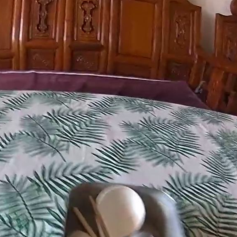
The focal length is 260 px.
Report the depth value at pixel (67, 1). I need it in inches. 47.1in.
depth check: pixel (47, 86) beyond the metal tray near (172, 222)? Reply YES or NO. YES.
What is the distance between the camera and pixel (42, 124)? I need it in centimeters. It's about 49.3cm away.
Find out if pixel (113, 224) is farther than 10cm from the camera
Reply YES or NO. YES.
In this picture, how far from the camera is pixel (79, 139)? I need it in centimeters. Maybe 46.0cm.
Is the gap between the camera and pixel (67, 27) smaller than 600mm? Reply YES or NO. NO.
